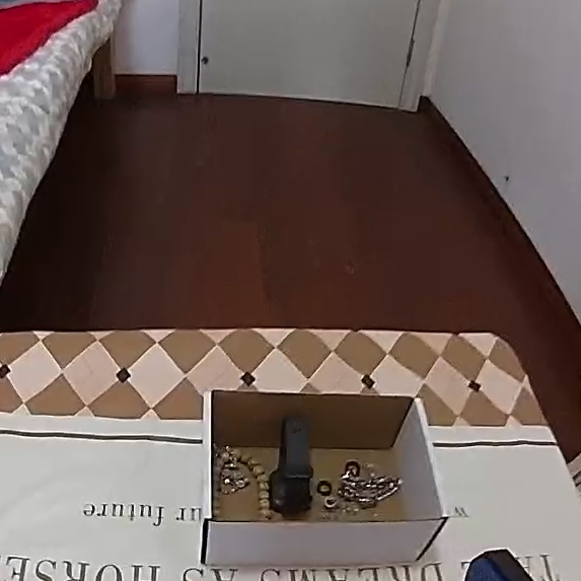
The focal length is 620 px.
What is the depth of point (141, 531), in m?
0.49
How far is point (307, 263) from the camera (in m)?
1.49
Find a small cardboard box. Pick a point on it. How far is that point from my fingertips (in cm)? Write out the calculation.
Where the fingertips would meet: pixel (203, 533), depth ≈ 13.1 cm
Small cardboard box: pixel (354, 427), depth ≈ 53.2 cm
Forward = object depth − fingertip depth = 53.2 − 13.1 = 40.1 cm
Right of the fingertips ≈ 13.0 cm
Down from the fingertips ≈ 1.4 cm
Distance = √(forward² + right² + down²) = √(40.1² + 13.0² + 1.4²) = 42.2 cm
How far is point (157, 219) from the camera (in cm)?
158.9
